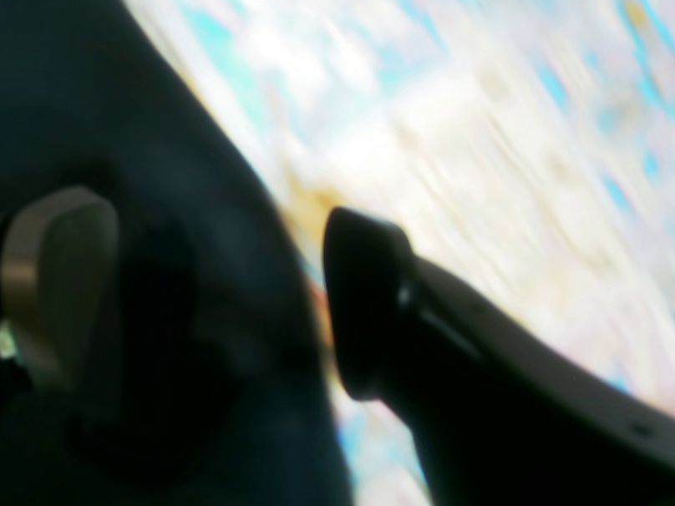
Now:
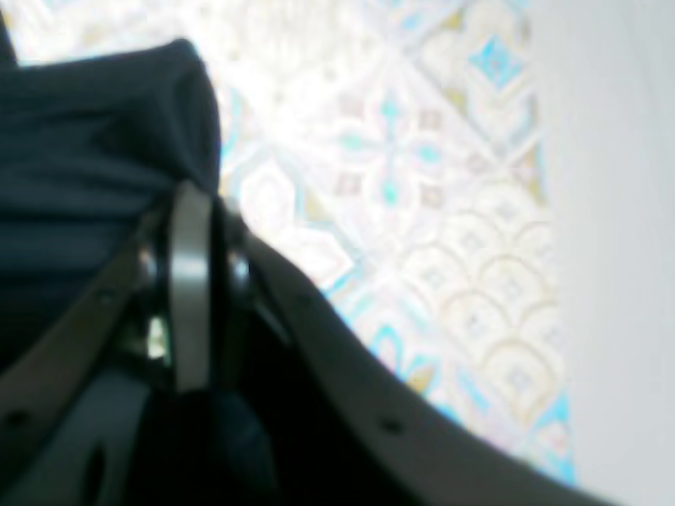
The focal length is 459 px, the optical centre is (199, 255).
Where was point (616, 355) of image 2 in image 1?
out of view
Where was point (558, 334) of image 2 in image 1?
out of view
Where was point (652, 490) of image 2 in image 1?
out of view
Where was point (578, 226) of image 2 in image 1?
out of view
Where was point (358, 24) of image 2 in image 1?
[617, 219]
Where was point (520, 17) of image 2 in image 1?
out of view
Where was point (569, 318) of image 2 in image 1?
out of view
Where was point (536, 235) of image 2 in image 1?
out of view
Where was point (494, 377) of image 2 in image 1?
out of view
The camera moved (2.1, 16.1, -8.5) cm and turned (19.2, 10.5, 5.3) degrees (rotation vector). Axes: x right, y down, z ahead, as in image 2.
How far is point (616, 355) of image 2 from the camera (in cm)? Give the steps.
Same point in image 1: out of view, so can't triangulate
Depth ≈ 21.7 cm
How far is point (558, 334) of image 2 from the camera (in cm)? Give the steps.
Same point in image 1: out of view, so can't triangulate
Depth ≈ 21.6 cm
